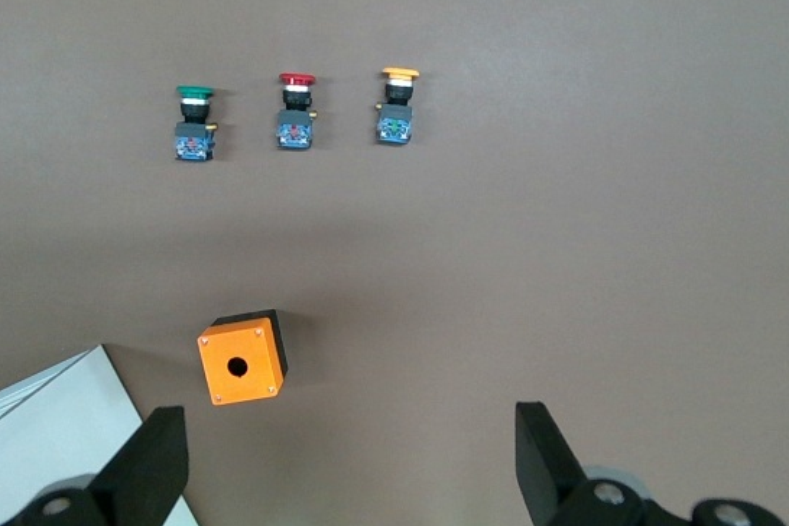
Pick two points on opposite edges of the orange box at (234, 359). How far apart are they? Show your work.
True size ≈ 8.7 cm
Endpoints: (203, 365), (284, 350)
Size in pixels = √((284 − 203)² + (365 − 350)²) = 82 px
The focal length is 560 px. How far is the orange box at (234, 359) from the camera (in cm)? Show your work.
Depth = focal length × true size ÷ size in pixels = 560 × 8.7 ÷ 82 = 59.4 cm
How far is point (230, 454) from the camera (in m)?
0.67
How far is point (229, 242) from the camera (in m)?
0.64
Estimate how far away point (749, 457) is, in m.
0.66
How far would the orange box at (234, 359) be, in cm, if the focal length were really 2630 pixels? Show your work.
Depth = focal length × true size ÷ size in pixels = 2630 × 8.7 ÷ 82 = 279.0 cm
